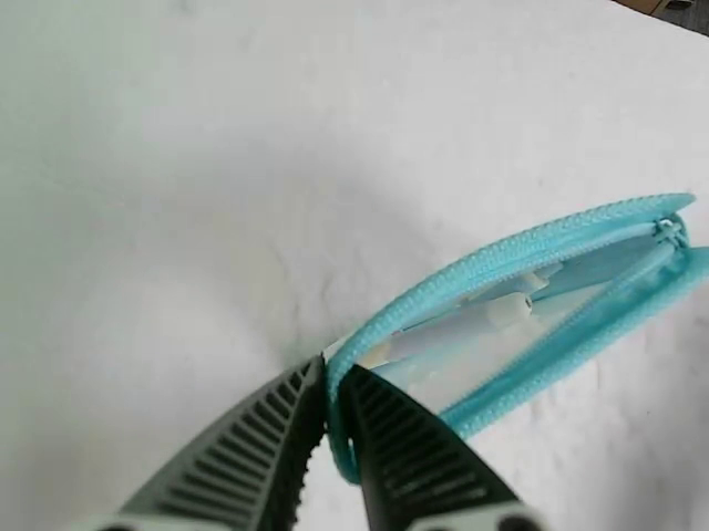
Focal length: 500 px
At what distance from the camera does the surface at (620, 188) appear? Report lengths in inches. 14.0 inches
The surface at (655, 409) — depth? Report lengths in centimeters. 31.7 centimeters
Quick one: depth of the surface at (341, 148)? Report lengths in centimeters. 34.9 centimeters
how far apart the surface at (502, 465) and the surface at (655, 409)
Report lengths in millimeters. 106 millimeters
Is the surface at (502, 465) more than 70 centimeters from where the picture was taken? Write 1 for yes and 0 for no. 0
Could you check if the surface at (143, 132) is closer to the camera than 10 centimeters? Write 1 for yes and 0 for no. 0
